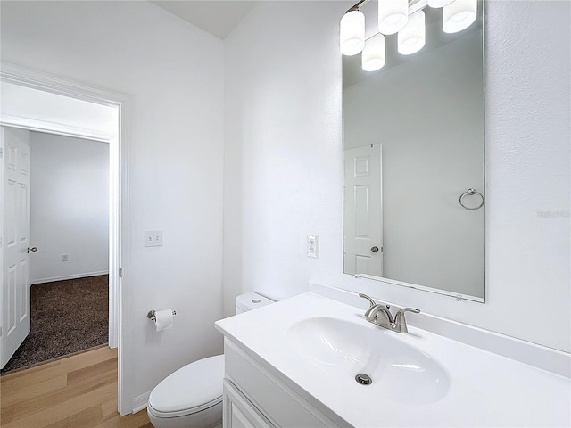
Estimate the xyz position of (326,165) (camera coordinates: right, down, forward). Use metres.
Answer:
(0.21, -0.24, 1.25)

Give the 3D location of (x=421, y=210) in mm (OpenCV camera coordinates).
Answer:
(523, -12, 969)

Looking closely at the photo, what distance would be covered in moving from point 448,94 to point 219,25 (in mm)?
1715

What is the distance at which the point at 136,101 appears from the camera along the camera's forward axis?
1.61 m

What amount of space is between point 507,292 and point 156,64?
2.18 metres

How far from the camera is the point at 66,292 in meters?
3.88

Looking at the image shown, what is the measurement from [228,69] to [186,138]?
2.14ft

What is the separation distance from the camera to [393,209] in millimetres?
1060

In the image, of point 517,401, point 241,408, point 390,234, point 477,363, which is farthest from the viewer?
point 390,234

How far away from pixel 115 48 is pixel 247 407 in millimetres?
2016

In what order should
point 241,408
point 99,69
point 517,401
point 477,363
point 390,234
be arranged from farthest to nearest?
point 99,69
point 390,234
point 241,408
point 477,363
point 517,401

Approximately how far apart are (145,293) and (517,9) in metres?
2.15

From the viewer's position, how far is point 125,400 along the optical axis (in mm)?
1569

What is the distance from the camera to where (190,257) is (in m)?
1.85

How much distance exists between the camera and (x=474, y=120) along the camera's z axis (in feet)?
2.68

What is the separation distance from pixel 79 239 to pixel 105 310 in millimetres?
2308

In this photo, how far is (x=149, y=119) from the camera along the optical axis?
5.46 feet

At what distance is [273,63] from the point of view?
5.09ft

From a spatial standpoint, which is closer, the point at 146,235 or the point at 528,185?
the point at 528,185

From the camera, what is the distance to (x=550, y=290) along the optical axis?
0.68 metres

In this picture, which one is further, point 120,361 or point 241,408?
point 120,361

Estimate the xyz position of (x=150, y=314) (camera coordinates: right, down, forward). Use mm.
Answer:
(-888, 659, 1654)
